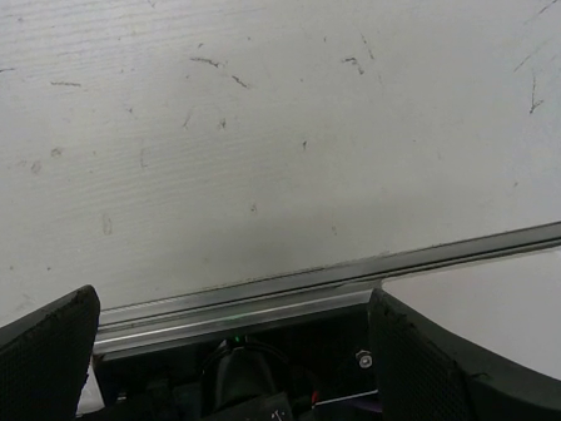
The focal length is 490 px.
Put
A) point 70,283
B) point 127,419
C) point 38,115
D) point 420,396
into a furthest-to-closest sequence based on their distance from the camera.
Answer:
point 127,419
point 70,283
point 38,115
point 420,396

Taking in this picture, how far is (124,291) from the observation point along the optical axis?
314 millimetres

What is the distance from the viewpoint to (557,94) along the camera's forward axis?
0.323 metres

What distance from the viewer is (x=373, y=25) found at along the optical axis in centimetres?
29.2

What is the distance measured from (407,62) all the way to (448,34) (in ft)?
0.093

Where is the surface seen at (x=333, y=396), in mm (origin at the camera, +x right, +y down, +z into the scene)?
(40, 139, 360)

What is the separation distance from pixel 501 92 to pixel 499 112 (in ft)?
0.040

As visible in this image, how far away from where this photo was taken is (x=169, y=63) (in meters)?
0.279

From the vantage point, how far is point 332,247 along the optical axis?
330 mm

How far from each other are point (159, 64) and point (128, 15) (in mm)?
30

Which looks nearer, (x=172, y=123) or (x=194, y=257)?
(x=172, y=123)

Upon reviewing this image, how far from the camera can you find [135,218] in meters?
0.302

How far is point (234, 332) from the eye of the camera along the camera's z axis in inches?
12.97

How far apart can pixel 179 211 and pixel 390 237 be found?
14.1 centimetres

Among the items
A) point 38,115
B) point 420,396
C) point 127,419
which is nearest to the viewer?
point 420,396

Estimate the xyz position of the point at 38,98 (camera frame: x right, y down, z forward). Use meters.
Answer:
(-0.137, -0.063, 0.273)

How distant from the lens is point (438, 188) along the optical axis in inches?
12.97

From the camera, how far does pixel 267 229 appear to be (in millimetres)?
318

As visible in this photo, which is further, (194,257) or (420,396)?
(194,257)

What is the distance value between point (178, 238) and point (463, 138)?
193 millimetres

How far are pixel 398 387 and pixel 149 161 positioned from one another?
0.219 m

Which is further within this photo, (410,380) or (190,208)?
(190,208)

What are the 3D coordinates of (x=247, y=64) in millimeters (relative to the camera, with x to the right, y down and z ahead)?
(-19, -83, 287)
